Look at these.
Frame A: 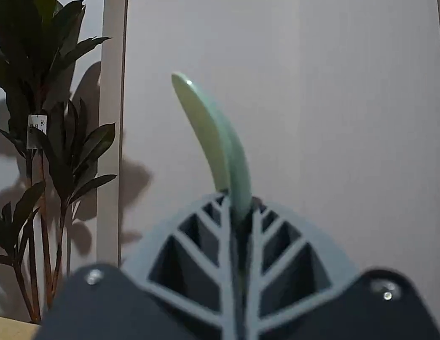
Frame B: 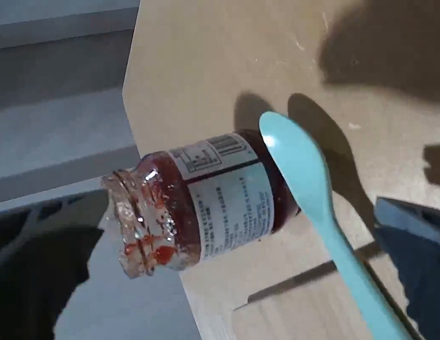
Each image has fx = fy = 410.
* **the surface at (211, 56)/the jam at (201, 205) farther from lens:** the surface at (211, 56)
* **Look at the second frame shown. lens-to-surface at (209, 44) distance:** 0.9 ft
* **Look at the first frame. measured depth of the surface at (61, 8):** 4.8 ft
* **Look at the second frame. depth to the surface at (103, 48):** 6.6 ft
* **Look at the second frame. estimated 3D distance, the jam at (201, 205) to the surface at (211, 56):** 0.4 ft
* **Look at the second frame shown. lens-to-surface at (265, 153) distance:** 0.7 ft
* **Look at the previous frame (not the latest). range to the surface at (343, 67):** 4.6 ft
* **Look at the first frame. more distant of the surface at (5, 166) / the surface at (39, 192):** the surface at (5, 166)
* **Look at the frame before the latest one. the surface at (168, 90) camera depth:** 5.8 ft
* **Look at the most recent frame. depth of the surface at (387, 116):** 0.5 ft
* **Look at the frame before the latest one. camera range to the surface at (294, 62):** 5.3 ft
